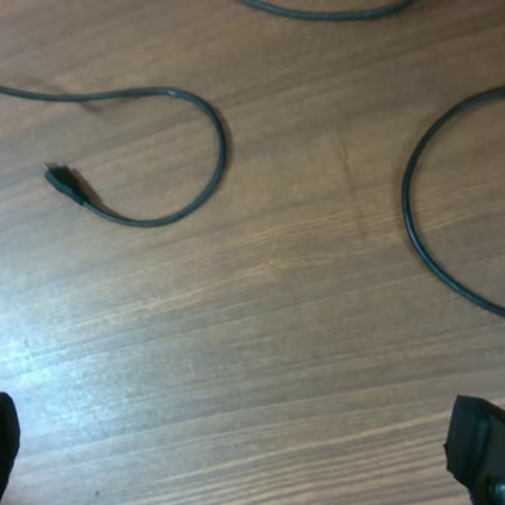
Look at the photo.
Operator: Quick one: is the black plug located at (x=62, y=177) leftward of the tool tip?
Robot: yes
Operator: How much more forward travel do the fingers need to be level with the black plug located at (x=62, y=177)? Answer in a sentence.
Robot: Along the gripper's pointing direction, the black plug located at (x=62, y=177) lies ahead of the fingertips by 303 mm.
